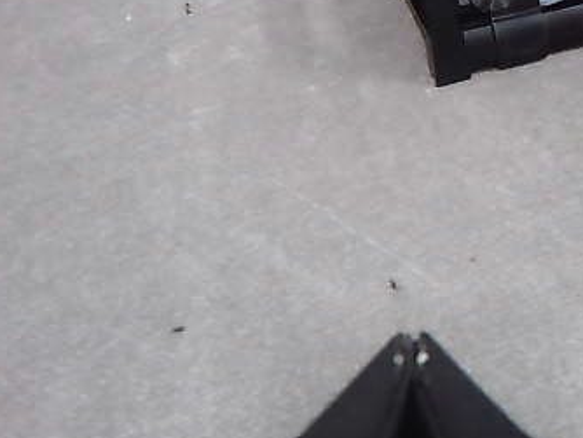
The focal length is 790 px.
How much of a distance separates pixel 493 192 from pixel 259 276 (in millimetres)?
91

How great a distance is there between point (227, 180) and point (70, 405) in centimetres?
11.0

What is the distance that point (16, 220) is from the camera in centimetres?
34.2

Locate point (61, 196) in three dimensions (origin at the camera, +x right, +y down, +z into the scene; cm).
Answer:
(-9.4, -1.0, 34.8)

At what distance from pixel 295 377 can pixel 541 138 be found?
0.140 meters

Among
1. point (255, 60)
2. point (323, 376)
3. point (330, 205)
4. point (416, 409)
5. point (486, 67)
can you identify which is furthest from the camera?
point (255, 60)

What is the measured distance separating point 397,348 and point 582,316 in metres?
0.135

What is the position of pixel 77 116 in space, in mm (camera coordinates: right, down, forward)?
(-100, -49, 395)

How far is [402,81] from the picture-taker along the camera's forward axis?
360mm

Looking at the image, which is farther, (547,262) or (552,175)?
(552,175)

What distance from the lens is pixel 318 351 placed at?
0.829 feet

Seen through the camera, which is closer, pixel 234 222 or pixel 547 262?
pixel 547 262

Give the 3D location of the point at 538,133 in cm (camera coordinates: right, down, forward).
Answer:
(9.9, -3.5, 31.0)

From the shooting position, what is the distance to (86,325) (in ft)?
0.939

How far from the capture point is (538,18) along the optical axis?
1.111 feet

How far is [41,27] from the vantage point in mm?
482

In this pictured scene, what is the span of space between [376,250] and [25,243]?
0.459ft

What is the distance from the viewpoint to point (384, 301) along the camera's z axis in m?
0.262

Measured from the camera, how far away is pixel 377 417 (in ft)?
0.324

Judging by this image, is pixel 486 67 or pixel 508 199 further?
pixel 486 67

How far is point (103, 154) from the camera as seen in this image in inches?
14.38

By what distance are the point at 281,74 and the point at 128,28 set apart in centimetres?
11.6

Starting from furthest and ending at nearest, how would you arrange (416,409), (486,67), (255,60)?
(255,60) > (486,67) > (416,409)
